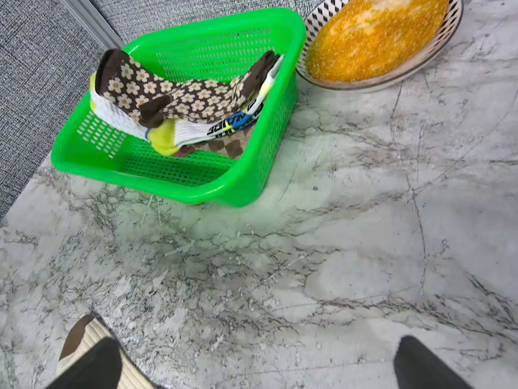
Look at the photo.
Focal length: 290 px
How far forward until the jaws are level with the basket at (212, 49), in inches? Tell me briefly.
17.0 inches.
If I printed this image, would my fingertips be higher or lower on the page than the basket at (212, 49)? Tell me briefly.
In the image, the fingertips appear lower than the basket at (212, 49).
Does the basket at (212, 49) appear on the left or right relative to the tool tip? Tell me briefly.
Pretty sure it's left.
